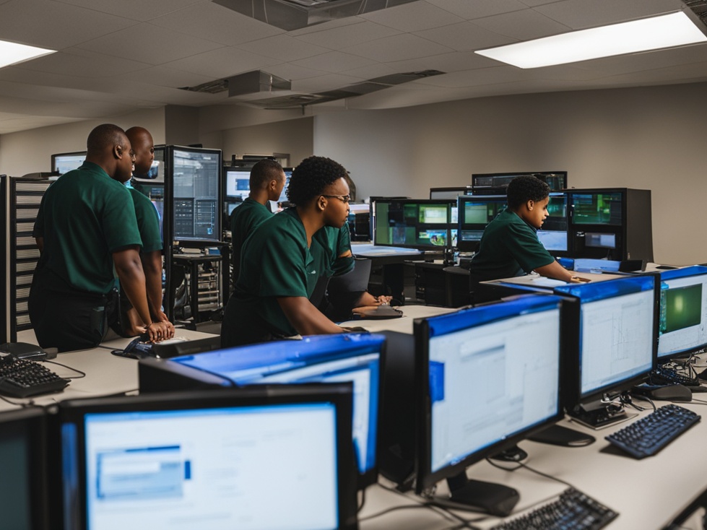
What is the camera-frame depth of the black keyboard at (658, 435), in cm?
181.2
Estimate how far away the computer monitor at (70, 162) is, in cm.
691.8
